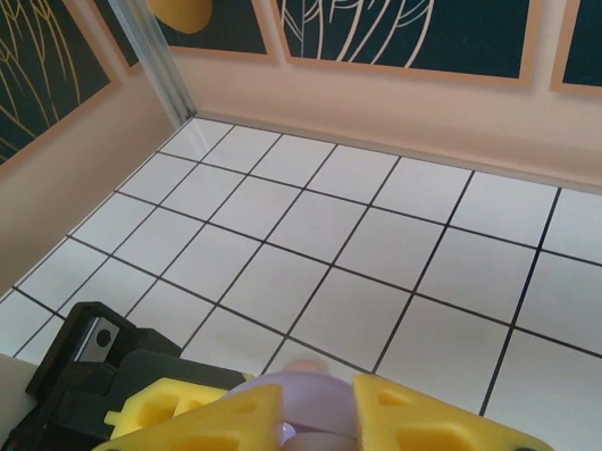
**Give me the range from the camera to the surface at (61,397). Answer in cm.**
13.0 cm

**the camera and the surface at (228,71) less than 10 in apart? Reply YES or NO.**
NO

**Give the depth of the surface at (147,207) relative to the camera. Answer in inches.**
26.5 in

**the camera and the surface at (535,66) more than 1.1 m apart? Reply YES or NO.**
NO

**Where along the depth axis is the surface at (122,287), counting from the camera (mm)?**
574 mm

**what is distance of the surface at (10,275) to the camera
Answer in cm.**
65.9 cm

